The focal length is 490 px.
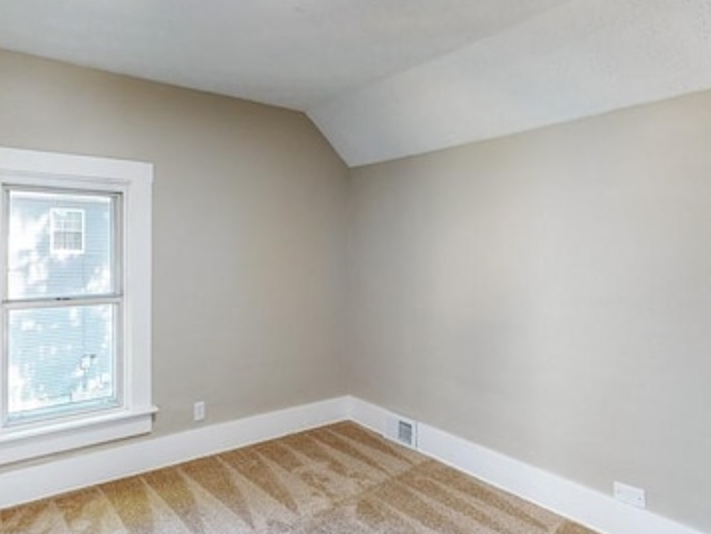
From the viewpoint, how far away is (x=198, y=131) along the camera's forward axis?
10.1 feet

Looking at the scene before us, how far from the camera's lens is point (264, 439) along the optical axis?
11.3 feet

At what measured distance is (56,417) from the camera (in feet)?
8.61

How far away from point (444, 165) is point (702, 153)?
1360mm

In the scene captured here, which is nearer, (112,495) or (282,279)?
(112,495)

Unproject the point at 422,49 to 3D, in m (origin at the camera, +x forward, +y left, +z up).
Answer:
(2.54, -0.32, 1.12)

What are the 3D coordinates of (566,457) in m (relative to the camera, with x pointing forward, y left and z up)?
(2.75, -1.06, -0.98)

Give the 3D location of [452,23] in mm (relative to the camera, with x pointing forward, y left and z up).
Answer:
(2255, -417, 1103)

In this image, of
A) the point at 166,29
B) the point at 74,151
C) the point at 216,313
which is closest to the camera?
the point at 166,29

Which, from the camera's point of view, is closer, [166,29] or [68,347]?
[166,29]

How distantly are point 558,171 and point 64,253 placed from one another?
2776mm

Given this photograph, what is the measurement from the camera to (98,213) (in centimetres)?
278

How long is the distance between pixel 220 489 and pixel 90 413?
0.87 m

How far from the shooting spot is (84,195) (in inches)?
107

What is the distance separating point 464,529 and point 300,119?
2786mm

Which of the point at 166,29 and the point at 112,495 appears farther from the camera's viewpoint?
the point at 112,495

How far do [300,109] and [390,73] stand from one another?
92 centimetres

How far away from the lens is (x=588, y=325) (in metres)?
2.67

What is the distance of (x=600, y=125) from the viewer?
258cm

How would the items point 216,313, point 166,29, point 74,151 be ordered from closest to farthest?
point 166,29 → point 74,151 → point 216,313

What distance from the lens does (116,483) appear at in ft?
9.05

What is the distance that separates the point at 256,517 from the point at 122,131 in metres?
2.27

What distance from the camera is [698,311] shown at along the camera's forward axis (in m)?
2.32
